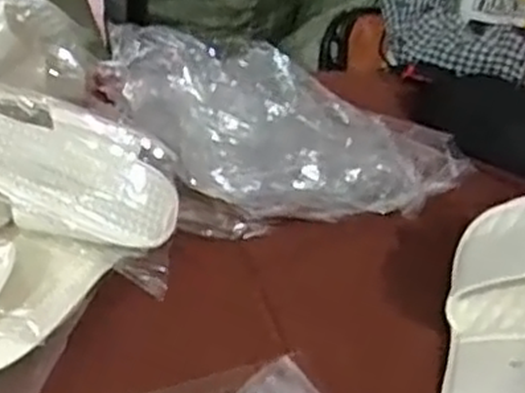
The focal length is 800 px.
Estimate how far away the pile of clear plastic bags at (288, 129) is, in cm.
90.1
